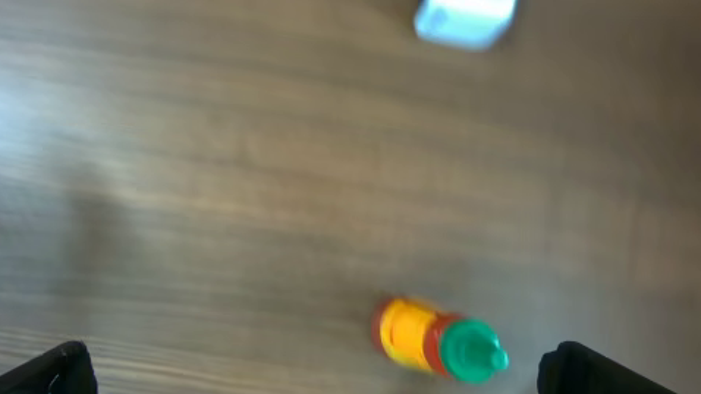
1. Is the green lid seen at (472, 353)'s width bigger than 20 mm? Answer yes or no.
yes
